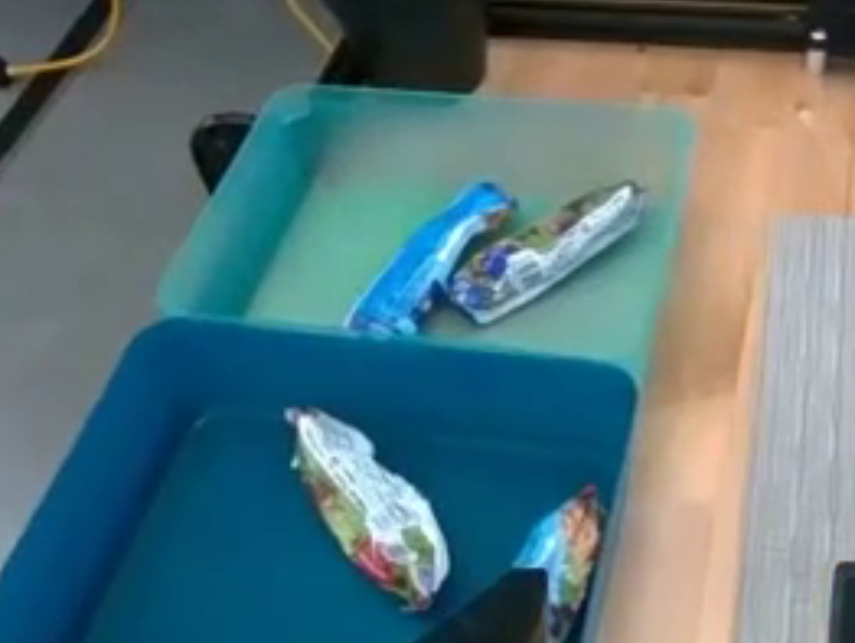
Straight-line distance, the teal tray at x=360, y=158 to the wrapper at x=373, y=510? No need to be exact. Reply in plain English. I get 11 inches.
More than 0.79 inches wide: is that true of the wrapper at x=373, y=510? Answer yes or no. Yes.
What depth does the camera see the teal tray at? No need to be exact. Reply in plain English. Maybe 26 inches.
